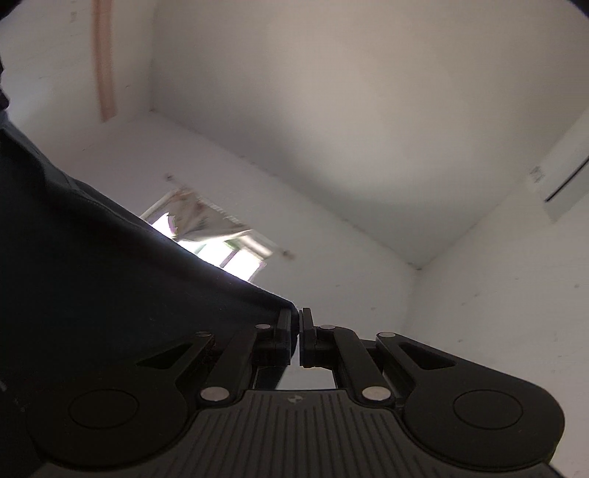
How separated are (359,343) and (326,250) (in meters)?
2.053

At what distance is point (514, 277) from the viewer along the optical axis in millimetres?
1065

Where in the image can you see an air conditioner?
[567,177]

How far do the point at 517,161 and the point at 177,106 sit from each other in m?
2.929

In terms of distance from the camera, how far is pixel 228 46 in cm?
166.4

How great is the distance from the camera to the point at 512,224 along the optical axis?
129.2 centimetres

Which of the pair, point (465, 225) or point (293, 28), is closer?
point (293, 28)

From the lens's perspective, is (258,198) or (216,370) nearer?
(216,370)

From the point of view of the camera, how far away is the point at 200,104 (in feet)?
7.173

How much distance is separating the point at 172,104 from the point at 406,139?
222.2 cm

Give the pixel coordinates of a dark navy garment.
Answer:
(110, 265)

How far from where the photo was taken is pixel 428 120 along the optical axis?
1451 mm

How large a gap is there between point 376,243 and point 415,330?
0.862 m

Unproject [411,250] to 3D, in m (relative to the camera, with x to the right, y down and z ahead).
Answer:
(1.002, 0.017, 2.206)

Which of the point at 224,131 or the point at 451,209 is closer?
the point at 451,209

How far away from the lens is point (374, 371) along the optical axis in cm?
6.6

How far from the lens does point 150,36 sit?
1.752 meters

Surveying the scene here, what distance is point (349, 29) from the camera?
1265 millimetres

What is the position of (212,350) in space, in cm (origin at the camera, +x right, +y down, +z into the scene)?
(-2.6, 3.3, 8.3)
